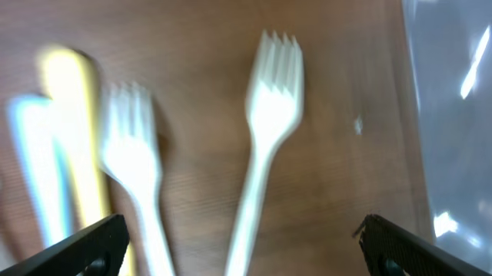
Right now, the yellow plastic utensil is 12.6 centimeters from the gripper tips.
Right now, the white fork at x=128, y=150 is 7.9 centimeters from the gripper tips.
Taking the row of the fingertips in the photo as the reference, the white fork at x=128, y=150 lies above it.
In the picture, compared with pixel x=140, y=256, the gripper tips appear higher.
